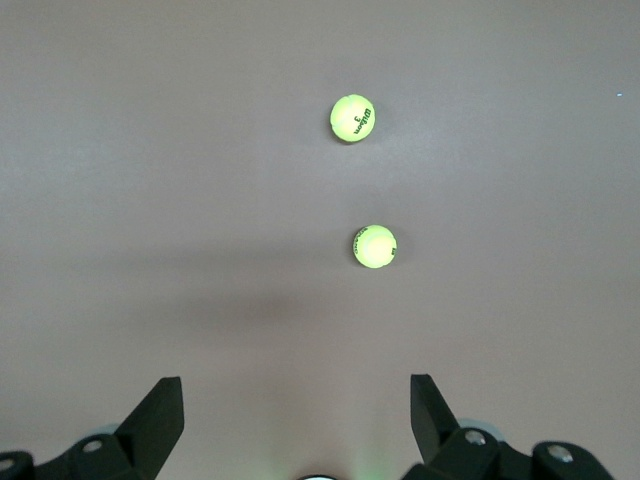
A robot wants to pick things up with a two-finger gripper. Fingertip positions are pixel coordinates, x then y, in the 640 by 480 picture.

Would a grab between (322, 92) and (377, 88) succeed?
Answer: No

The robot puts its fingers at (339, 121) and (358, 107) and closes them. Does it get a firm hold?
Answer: No

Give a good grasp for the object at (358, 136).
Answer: [[326, 109], [378, 130]]

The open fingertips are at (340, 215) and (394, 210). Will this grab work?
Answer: No

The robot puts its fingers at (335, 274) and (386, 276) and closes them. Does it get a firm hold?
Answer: No

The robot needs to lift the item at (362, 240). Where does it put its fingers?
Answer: [[352, 262], [395, 229]]

